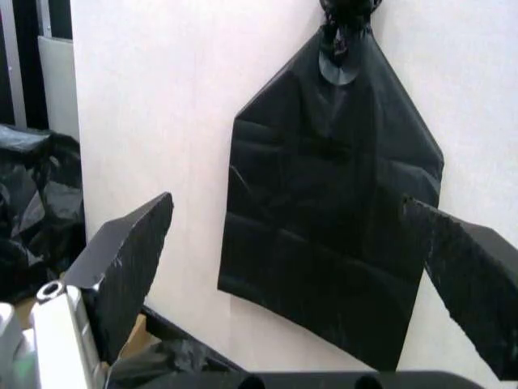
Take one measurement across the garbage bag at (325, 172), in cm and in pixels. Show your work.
True size: about 30.7 cm
Edge pixels: (230, 151), (438, 198)
Apparent size = sqrt((438 - 230)^2 + (198 - 151)^2) = 213 px
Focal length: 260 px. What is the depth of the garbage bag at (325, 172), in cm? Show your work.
Depth = focal length * true size / apparent size = 260 * 30.7 / 213 = 37.5 cm
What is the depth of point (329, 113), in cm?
37.6
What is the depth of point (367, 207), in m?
0.374
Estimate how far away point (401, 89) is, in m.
0.342
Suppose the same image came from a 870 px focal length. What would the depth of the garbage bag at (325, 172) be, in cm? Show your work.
Depth = focal length * true size / apparent size = 870 * 30.7 / 213 = 125.4 cm
